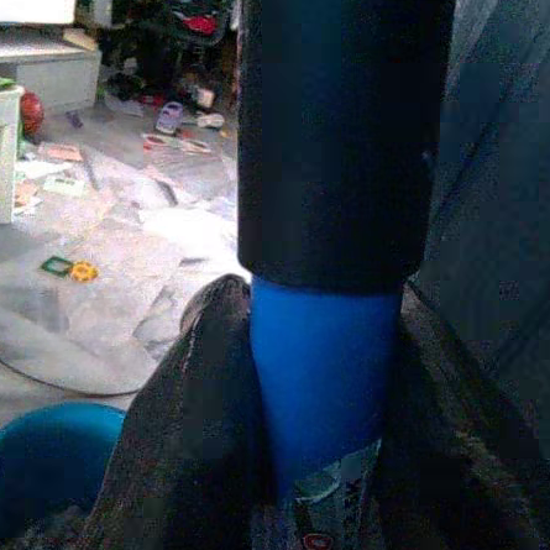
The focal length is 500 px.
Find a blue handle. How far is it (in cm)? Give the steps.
Pixel: (326, 381)
Endpoints: (260, 386), (382, 401)
Apparent span = sqrt((382 - 260)^2 + (401 - 386)^2) = 123 px
True span ≈ 1.7 cm
Distance from the camera = focal length * true span / apparent span = 500 * 1.7 / 123 = 6.9 cm
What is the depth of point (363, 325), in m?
0.063
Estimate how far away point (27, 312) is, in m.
1.211
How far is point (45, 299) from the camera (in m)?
1.266
